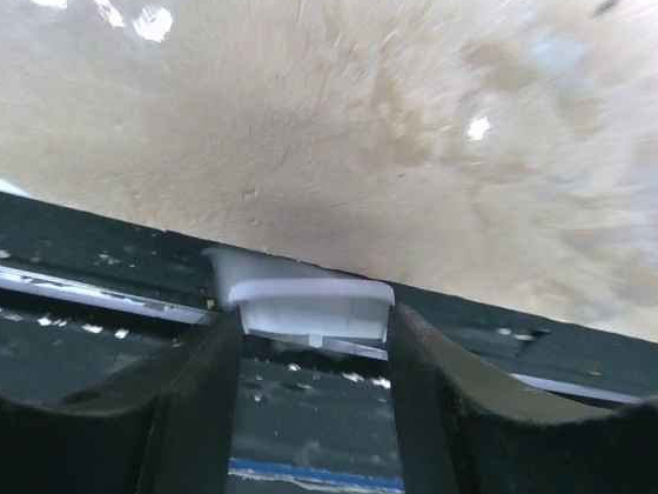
distance camera the surface at x=89, y=334
In cm, please.
Answer:
14.6
How far from the camera would you say the surface at x=326, y=62 is (cm)?
Answer:
10.6
Estimate, in the real 3D scene, the distance from the surface at x=575, y=232 to the surface at x=89, y=334. In cm, please.
Answer:
15.3
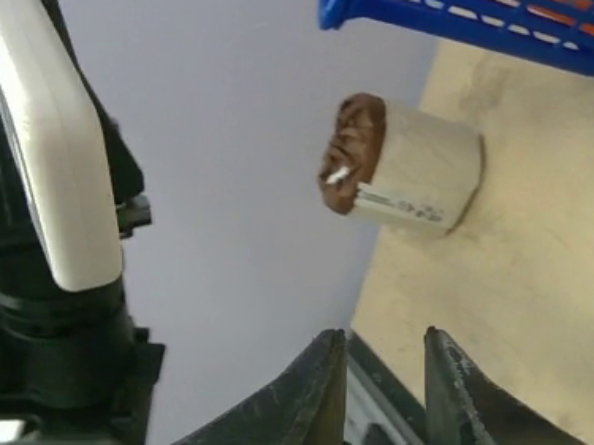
distance camera the surface at x=38, y=251
In cm, please.
Answer:
24.9
How far from the camera would you say the surface at x=464, y=167 is (cm)?
Answer:
54.8
Estimate, in the real 3D scene, the distance from the surface at x=257, y=292 to the surface at x=38, y=251. In cm, please.
Answer:
53.1
